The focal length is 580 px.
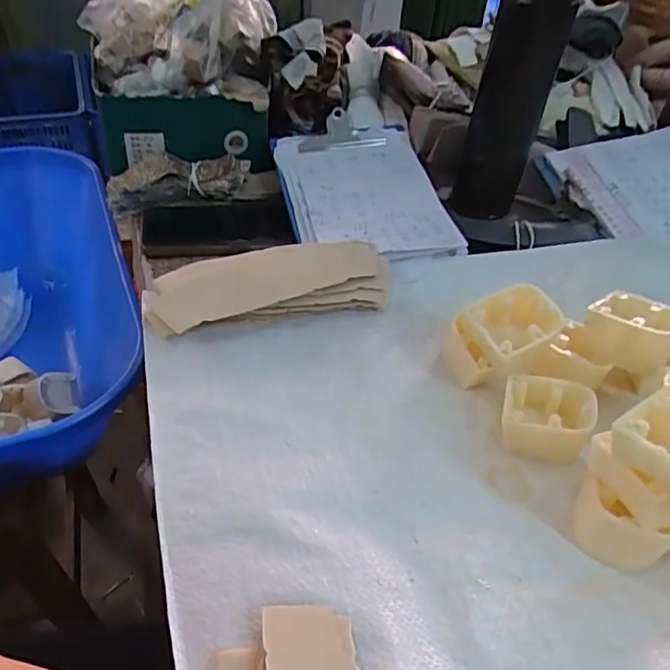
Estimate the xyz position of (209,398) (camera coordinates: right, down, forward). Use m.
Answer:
(-0.091, 0.046, 0.406)

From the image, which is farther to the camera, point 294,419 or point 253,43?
point 253,43

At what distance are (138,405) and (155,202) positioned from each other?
0.78m

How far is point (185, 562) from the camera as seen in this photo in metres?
0.31

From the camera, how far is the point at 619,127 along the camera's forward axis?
75.2cm

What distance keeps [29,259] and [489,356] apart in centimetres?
76.9

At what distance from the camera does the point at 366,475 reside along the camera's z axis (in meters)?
0.37

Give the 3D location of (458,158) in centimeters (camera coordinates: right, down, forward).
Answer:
(13.1, -18.8, 66.1)

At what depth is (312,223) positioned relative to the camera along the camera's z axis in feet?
1.84

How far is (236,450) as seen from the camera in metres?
0.37

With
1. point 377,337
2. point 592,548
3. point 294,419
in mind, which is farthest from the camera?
point 377,337

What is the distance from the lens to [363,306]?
0.49m

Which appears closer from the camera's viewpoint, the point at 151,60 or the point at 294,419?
the point at 294,419

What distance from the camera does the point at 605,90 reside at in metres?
0.78

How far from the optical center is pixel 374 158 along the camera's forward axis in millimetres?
625

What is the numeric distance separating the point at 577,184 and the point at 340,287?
1.072 ft

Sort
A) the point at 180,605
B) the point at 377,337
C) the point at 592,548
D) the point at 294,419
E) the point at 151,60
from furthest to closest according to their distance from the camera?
the point at 151,60, the point at 377,337, the point at 294,419, the point at 592,548, the point at 180,605

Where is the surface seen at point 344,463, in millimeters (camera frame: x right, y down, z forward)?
(6, 85, 371)

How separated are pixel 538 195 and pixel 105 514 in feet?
3.03

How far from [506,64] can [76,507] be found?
954mm

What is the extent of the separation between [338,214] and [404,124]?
162 millimetres

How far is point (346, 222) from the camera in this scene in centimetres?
56.4

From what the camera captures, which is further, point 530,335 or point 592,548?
point 530,335
